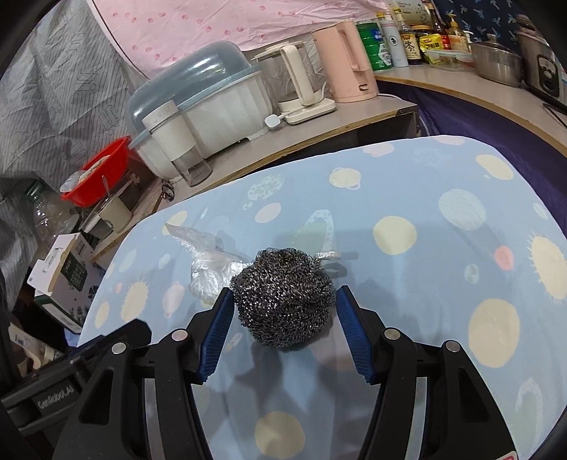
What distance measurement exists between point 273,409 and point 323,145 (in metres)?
0.45

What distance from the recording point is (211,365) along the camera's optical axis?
0.236 feet

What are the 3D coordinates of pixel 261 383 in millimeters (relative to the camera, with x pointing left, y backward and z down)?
(15, -119, 95)

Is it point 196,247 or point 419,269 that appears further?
point 196,247

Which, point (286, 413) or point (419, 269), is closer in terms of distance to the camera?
point (286, 413)

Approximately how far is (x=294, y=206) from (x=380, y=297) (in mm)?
124

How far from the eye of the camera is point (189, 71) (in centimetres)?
40.5

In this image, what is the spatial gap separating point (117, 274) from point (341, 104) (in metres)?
0.66

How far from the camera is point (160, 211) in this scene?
14.73 inches

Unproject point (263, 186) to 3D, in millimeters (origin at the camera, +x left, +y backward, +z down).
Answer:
(28, -269, -65)

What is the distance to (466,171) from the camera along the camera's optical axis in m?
0.16

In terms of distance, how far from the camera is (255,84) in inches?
17.07

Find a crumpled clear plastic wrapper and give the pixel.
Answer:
(209, 269)

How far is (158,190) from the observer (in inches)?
22.43

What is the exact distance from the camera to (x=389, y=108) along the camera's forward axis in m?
0.41

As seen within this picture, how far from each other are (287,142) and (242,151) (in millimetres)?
129

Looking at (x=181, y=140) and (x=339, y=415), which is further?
(x=181, y=140)

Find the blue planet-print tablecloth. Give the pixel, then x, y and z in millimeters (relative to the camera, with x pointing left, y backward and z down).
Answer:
[425,283], at (-93, -121, 30)

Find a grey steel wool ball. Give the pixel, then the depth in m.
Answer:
(284,301), 0.107 m

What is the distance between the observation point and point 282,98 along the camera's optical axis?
52.6 centimetres
